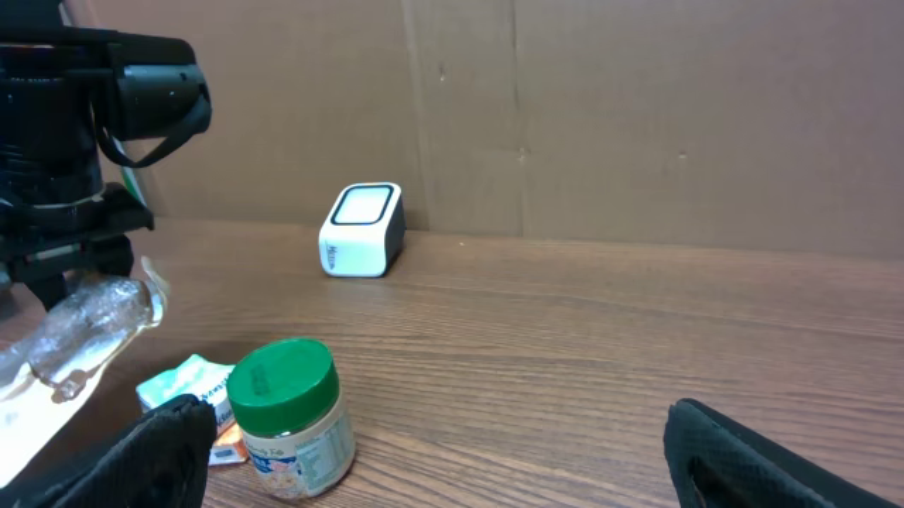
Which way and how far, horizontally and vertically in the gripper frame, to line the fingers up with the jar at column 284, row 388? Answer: left by 10 cm, down by 11 cm
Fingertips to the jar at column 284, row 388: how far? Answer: 21 cm
